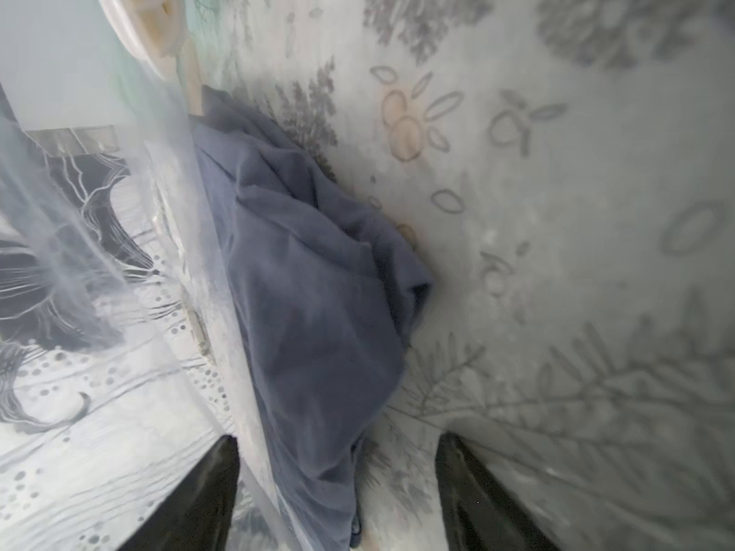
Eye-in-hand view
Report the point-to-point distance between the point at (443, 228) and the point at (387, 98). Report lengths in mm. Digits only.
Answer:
34
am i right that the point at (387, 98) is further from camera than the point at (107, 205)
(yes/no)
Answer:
No
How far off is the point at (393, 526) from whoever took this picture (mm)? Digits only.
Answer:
154
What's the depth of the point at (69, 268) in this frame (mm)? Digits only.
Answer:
538
